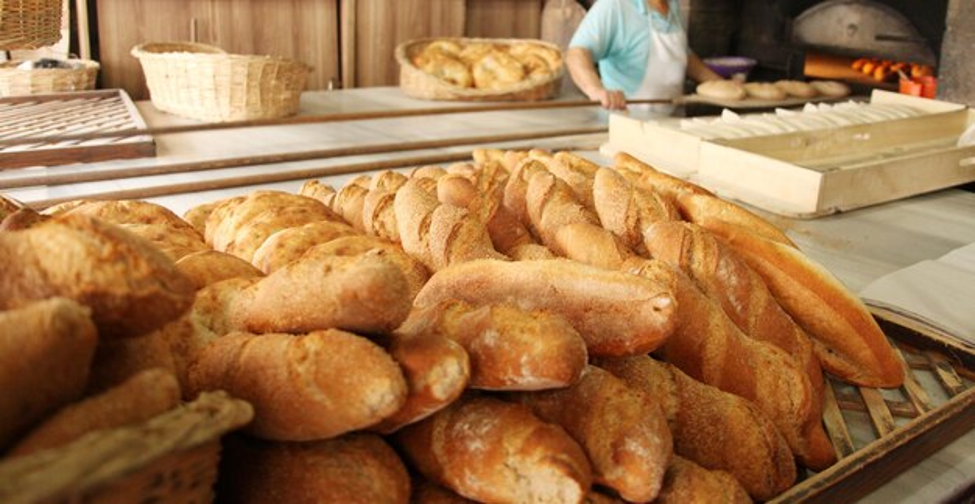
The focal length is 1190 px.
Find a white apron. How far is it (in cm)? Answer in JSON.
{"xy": [664, 66], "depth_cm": 370.6}
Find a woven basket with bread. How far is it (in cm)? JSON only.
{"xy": [480, 69], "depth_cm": 374.5}
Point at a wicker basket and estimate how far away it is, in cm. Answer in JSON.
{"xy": [220, 81], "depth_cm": 300.9}
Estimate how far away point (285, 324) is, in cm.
161.0
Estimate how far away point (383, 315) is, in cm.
158.6
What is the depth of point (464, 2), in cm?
462.9
